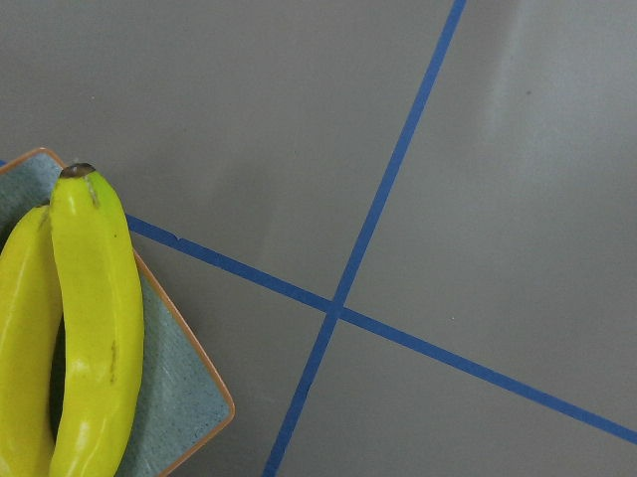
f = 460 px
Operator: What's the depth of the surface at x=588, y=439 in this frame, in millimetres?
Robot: Approximately 401 millimetres.
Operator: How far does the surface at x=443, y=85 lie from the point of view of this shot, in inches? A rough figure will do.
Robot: It's 16 inches away.
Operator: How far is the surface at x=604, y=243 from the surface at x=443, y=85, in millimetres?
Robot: Somewhere around 206 millimetres.
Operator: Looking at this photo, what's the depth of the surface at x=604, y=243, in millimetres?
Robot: It's 421 millimetres away.
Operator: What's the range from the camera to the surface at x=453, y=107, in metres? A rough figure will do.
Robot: 0.41 metres, roughly.
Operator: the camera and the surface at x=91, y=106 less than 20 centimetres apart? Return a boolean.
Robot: False
